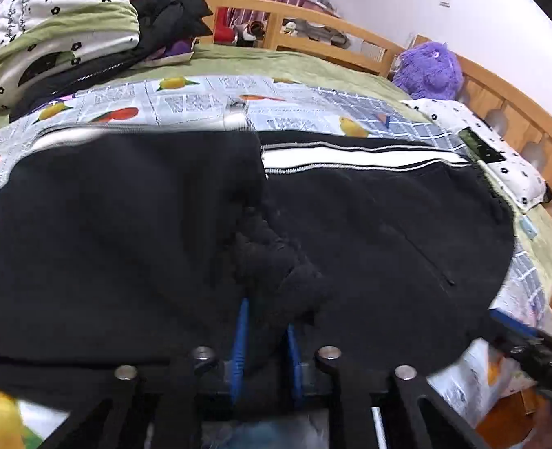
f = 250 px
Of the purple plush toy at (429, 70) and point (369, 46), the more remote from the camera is point (369, 46).
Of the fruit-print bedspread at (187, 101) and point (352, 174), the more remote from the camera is the fruit-print bedspread at (187, 101).
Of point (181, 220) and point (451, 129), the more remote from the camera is point (451, 129).
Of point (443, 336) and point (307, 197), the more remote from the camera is point (307, 197).
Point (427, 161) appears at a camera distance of 12in.
